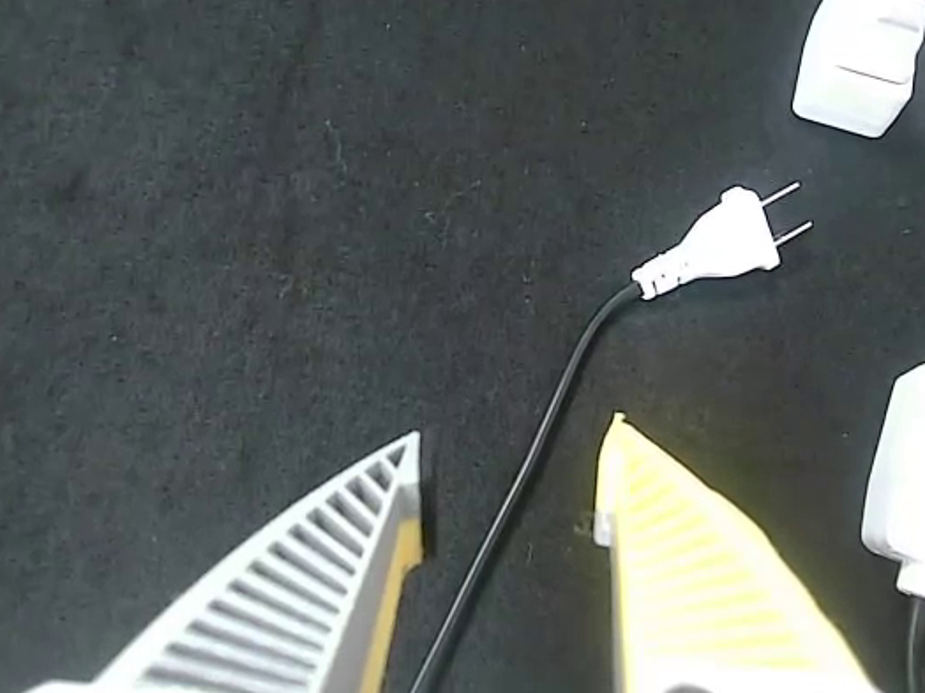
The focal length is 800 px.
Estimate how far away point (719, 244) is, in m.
0.218
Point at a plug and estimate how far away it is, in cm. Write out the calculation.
Location: (729, 244)
Opposite edges: (712, 209), (729, 277)
Span in the image = sqrt((729 - 712)^2 + (277 - 209)^2) = 70 px
Actual span ≈ 1.9 cm
Depth = focal length * actual span / span in the image = 800 * 1.9 / 70 = 21.7 cm
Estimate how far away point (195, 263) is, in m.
0.219
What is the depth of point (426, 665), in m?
0.182
